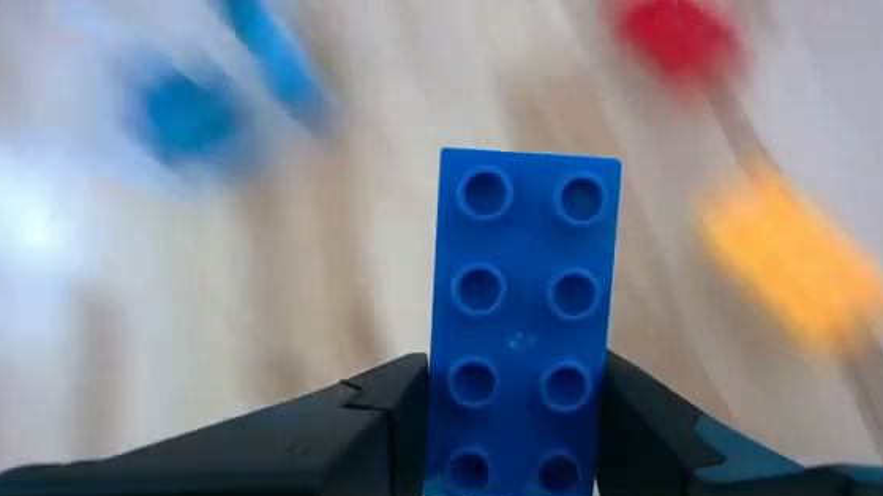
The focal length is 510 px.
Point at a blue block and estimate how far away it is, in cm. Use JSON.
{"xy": [529, 204], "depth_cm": 9.0}
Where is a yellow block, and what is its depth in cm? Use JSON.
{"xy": [774, 242], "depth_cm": 18.8}
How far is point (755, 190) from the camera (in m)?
0.196
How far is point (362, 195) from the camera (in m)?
0.278
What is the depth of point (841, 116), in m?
0.211
